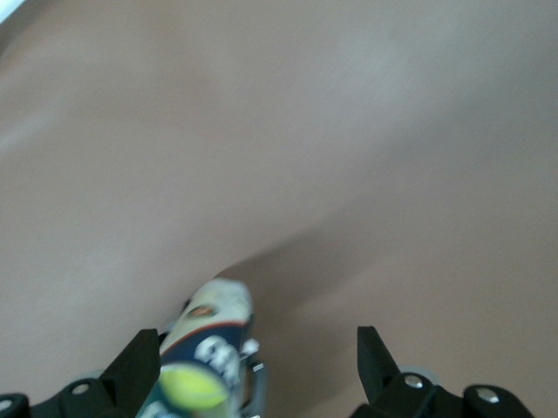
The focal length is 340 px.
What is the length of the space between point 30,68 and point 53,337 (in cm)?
32.9

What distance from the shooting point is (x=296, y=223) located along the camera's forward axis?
1.343 ft

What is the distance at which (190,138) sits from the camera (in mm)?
396

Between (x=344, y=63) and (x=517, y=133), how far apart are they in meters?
0.220

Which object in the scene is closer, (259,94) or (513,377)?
(259,94)

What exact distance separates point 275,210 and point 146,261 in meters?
0.171

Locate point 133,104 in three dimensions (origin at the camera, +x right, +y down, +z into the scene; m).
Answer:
(-0.172, -0.123, 0.391)

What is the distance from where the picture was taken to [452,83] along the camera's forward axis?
1.269ft

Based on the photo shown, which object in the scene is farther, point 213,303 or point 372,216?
point 372,216

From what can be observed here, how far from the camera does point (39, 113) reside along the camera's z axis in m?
0.391

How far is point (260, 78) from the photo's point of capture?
0.388 metres

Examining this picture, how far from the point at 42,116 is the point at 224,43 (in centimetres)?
23.0

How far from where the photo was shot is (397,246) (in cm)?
41.2

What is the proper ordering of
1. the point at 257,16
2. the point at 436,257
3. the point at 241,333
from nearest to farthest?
1. the point at 241,333
2. the point at 257,16
3. the point at 436,257

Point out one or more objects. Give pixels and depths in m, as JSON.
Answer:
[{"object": "can", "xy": [217, 326], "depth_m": 0.288}, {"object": "ball", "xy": [192, 387], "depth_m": 0.228}]

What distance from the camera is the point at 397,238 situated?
411 millimetres

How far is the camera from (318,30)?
1.248 feet

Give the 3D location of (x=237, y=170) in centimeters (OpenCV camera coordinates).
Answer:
(-5.2, -4.8, 40.1)
